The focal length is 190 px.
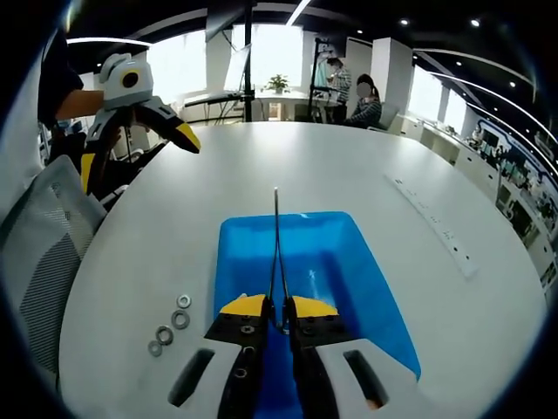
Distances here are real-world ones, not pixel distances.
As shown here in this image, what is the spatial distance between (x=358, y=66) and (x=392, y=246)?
186.74 inches

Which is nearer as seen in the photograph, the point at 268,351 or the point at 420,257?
the point at 268,351

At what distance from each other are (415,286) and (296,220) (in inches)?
6.39

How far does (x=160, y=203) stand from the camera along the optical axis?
10.09 inches

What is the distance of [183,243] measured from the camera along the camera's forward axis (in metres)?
0.200

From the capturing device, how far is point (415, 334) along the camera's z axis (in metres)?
0.115

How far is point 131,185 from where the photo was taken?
300 mm

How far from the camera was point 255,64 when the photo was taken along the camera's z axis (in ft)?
9.753

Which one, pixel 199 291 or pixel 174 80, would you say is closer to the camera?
pixel 199 291

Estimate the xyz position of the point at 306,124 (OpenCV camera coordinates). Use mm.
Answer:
(105, -358, 677)

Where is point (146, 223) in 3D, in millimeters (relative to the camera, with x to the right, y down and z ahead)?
(-198, 16, 219)

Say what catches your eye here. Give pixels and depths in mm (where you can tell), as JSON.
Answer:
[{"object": "tweezers", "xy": [276, 240]}, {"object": "washers", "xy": [168, 332], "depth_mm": 118}]

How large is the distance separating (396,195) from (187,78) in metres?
4.702

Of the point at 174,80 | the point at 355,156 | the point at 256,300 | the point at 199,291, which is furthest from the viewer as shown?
the point at 174,80

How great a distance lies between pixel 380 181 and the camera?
34.1 cm

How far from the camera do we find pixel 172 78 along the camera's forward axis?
112.74 inches

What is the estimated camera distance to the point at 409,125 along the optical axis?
2303mm

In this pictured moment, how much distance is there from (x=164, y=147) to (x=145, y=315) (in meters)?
0.509
